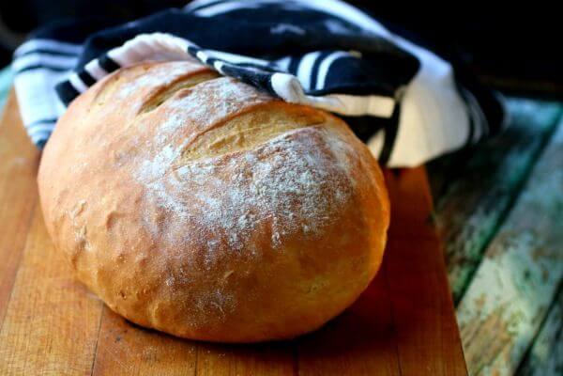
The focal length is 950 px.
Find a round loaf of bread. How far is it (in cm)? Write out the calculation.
Position in the image: (213, 206)
Opposite edges: (44, 152), (382, 254)
Apparent size = sqrt((382 - 44)^2 + (254 - 152)^2) = 353 px
Actual size: about 23.0 cm
Distance = focal length * actual size / apparent size = 950 * 23.0 / 353 = 61.9 cm
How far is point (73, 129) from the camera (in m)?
0.681
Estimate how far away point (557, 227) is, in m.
0.850
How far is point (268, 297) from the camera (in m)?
0.600
